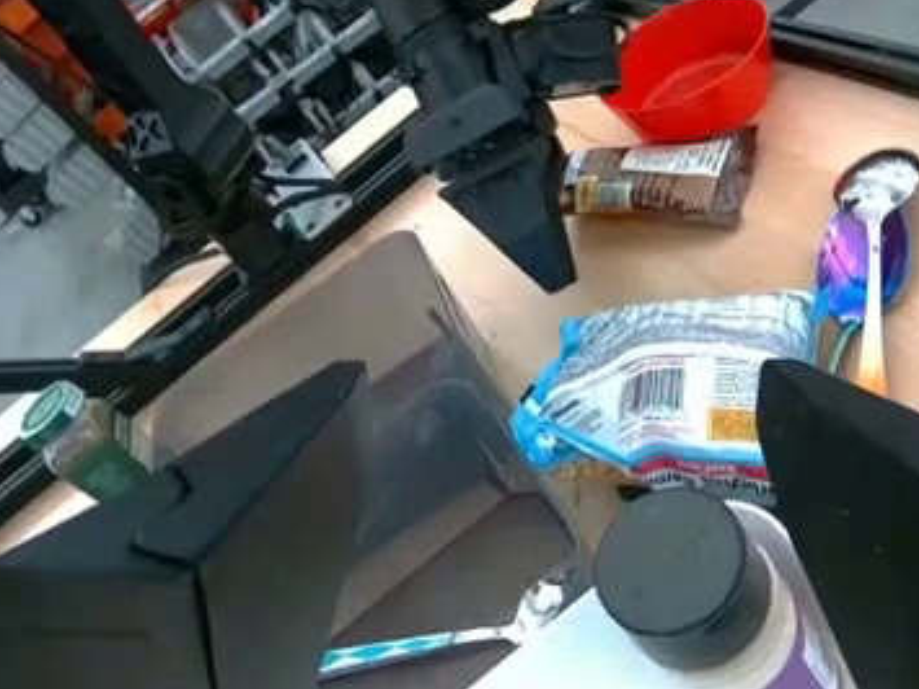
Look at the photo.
Q: How far left/right must the TCP travel to sit in line with the packet near (640, 407)?
Options: 0.056m to the left | 0.056m to the right
A: 0.056m to the right
Q: Please estimate the fingertips' distance from the spoon near (876, 187).
Options: 0.240m | 0.554m | 0.365m
A: 0.365m
Q: In the gripper's frame, where vertically is the packet near (640, 407) compared with the gripper's line of pointing?
Options: 0.130m up | 0.130m down
A: 0.130m down
